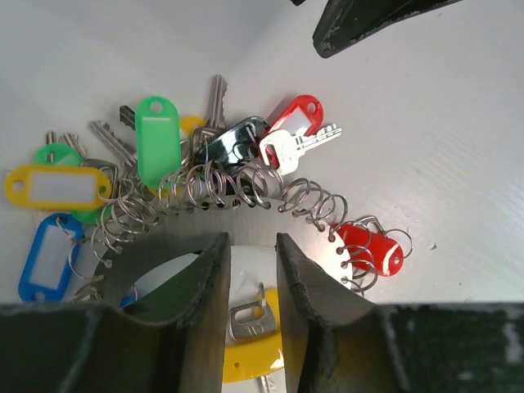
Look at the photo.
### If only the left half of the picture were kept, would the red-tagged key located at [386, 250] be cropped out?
Yes.

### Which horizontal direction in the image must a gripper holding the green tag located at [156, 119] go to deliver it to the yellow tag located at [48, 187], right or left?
Left.

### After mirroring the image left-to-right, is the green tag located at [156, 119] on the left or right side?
Right.

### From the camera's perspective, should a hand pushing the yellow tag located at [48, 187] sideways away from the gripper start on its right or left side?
Right.

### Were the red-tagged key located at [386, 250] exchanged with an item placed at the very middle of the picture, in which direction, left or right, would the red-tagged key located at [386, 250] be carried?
Left.

